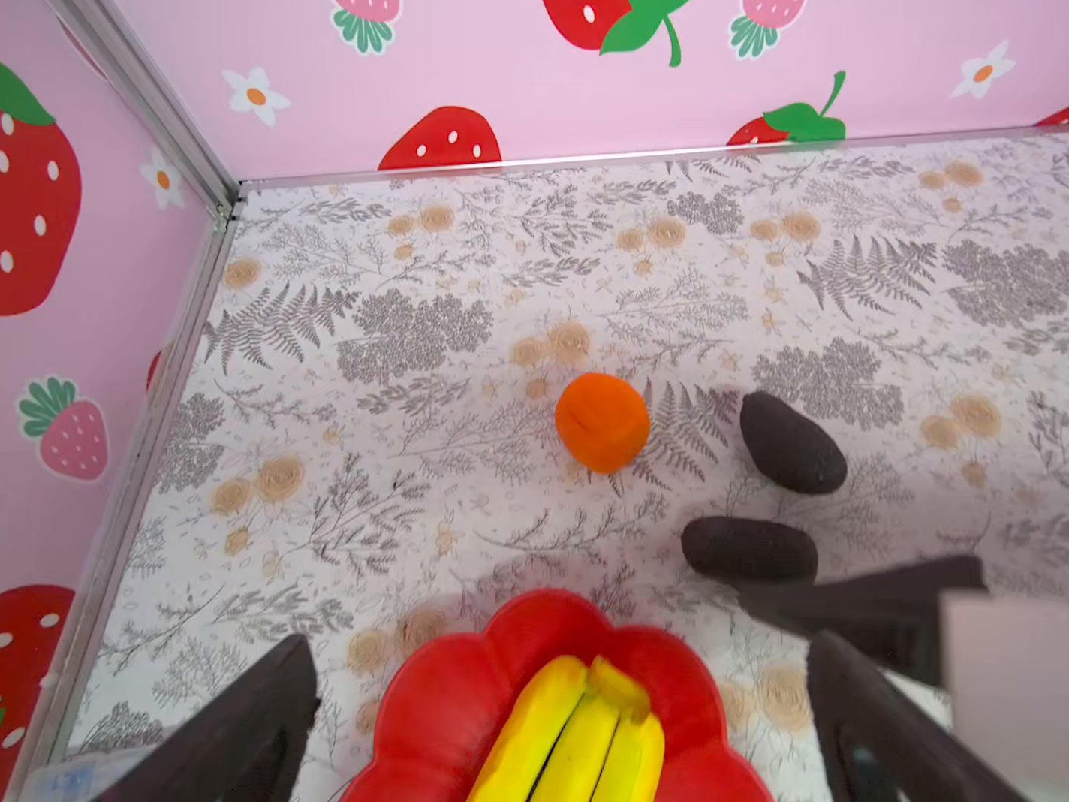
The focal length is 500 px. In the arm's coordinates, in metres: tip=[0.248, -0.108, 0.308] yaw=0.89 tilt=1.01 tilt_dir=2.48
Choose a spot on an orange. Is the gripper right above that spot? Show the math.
Orange: at (600, 421)
Spot straight below the gripper: (574, 682)
Offset right in the image ≈ 0.022 m
Offset up in the image ≈ 0.158 m
Image right, in the arm's axes = (cos(yaw), sin(yaw)) = (cos(0.89), sin(0.89)) = (0.629, 0.777)
Image up, in the arm's axes = (-sin(yaw), cos(yaw)) = (-0.777, 0.629)
Move = offset right * image right + offset up * image up = 0.022 * (0.629, 0.777) + 0.158 * (-0.777, 0.629) = (-0.109, 0.116) m
Goal = tip + move = (0.248, -0.108) + (-0.109, 0.116) = (0.139, 0.008) m
Length of the move = sqrt((-0.109)^2 + 0.116^2) = 0.159 m
Lined up (within 0.02 m)? 0.159 >= 0.02, so no
